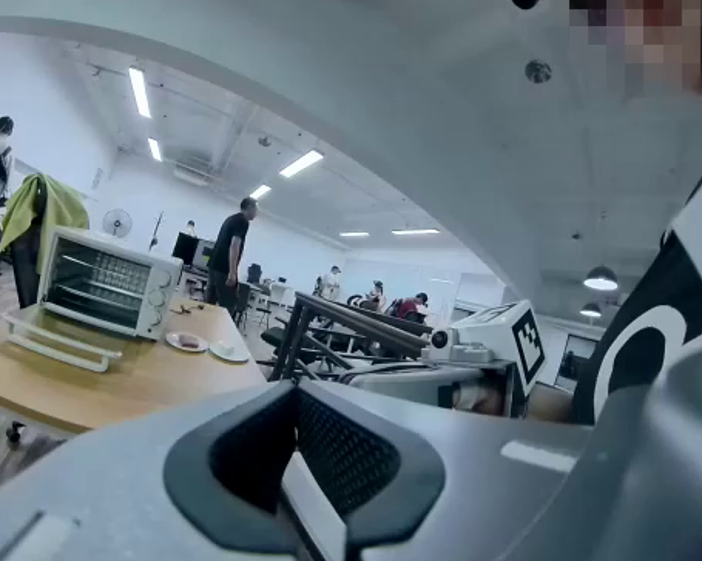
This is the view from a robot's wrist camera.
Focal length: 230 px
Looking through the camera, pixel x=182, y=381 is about 48 centimetres away.
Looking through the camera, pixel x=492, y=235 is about 288 centimetres away.
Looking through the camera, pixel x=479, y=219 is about 264 centimetres away.
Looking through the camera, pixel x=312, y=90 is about 127 centimetres away.
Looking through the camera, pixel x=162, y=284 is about 55 centimetres away.
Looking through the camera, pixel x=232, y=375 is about 63 centimetres away.
